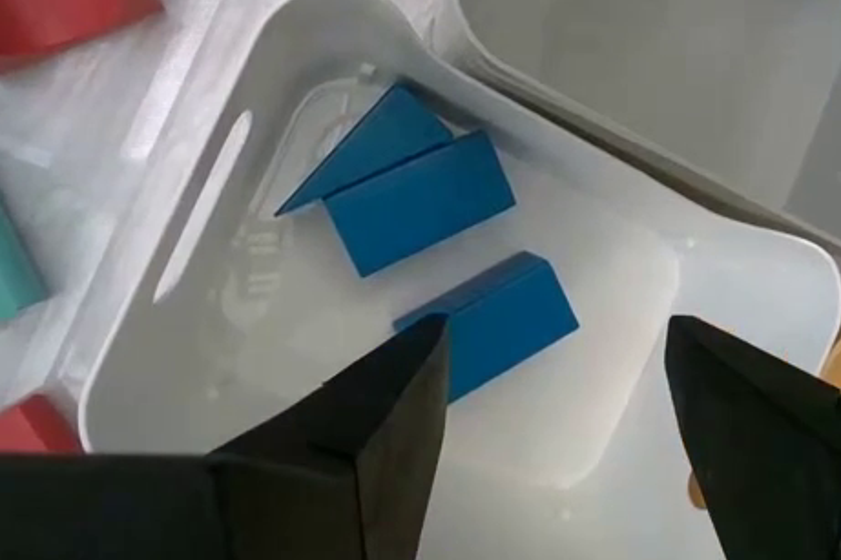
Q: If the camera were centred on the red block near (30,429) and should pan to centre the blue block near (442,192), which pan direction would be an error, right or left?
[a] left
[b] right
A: [a]
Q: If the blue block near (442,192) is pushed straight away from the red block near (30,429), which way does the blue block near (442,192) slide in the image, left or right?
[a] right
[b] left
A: [a]
